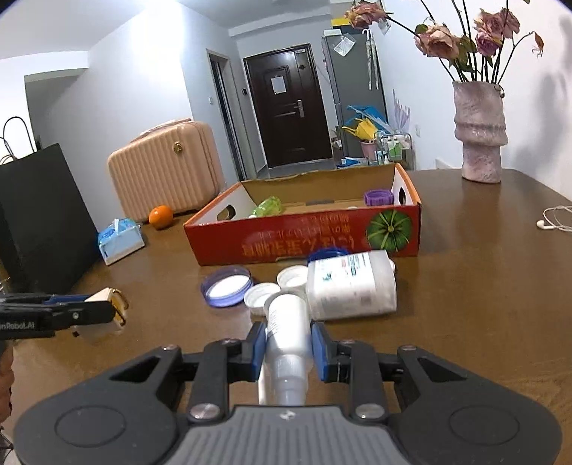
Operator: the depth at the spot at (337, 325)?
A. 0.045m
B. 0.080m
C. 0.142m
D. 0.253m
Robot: D.
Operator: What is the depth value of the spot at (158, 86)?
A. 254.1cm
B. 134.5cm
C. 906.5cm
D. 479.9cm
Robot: A.
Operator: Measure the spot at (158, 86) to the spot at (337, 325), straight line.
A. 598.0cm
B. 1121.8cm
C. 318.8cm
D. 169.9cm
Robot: C.
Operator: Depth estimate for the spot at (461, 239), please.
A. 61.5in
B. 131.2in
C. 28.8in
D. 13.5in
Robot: D.
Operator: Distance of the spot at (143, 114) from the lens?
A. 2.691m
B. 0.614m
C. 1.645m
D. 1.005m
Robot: A.
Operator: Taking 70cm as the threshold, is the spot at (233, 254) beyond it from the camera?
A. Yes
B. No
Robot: B.
